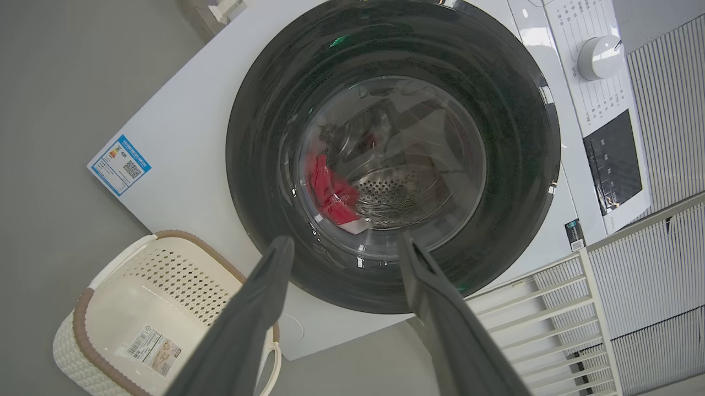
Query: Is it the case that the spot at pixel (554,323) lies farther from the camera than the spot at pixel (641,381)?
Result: No.
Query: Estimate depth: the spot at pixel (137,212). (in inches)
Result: 17.9 inches.
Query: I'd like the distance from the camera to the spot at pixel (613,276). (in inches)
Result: 49.1 inches.
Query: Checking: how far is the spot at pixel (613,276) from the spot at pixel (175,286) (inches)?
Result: 69.7 inches.
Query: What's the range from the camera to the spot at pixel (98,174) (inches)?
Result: 16.9 inches.
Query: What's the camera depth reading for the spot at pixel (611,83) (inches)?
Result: 13.4 inches.
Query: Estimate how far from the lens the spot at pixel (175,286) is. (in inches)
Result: 18.1 inches.
